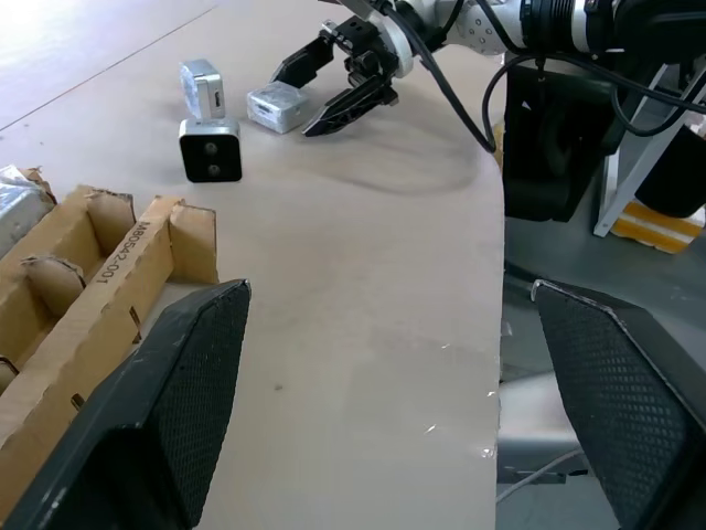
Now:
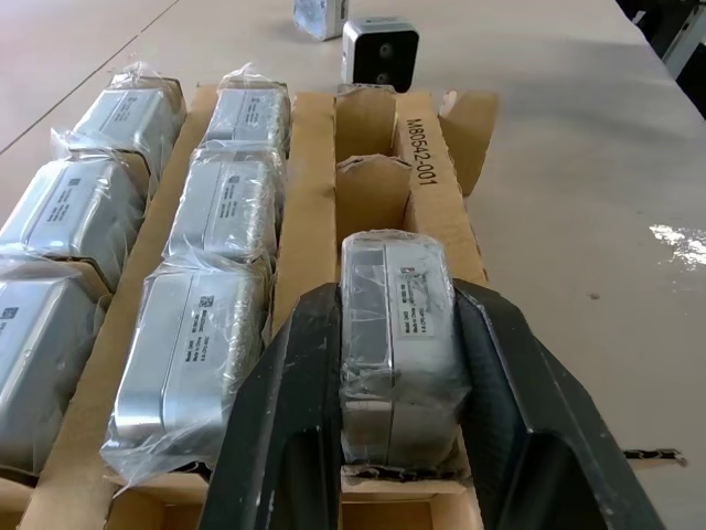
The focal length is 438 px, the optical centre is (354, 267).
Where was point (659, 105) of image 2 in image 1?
[466, 212]
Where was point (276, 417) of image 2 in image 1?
on the gripper
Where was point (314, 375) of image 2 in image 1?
on the gripper
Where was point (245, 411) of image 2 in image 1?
on the gripper
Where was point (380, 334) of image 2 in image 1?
out of view
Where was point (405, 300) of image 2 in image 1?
out of view
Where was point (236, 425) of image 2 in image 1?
on the gripper
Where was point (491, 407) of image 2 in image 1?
on the gripper
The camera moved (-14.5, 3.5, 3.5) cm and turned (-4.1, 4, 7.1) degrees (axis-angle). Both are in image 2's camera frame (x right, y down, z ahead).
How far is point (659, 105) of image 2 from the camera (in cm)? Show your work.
Same point in image 1: (466, 212)
Lens distortion: small
With the camera's turn undone = (466, 212) rotated by (4.1, -4, -7.1) degrees = (426, 169)
Disparity in x = 426 - 659 = -233 px
Pixels from centre = 426 - 354 = 72 px
Depth = (focal length × move right - pixels from centre × move ahead) / disparity = (438 × (-14.5) - 72 × 3.5) / (-233) = (-6351 - 252) / (-233) = -6603 / (-233) = 28.3 cm
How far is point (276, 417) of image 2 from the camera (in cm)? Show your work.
Same point in image 1: it moves with the camera, so can't triangulate
Depth ≈ 5.9 cm
